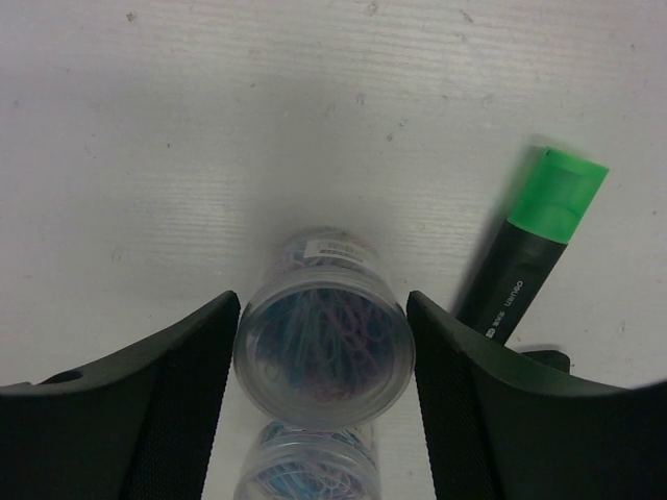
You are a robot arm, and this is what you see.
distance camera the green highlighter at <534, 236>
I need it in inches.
6.2 in
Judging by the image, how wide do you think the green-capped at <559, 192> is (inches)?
1.0 in
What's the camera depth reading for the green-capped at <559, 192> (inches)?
6.0 in
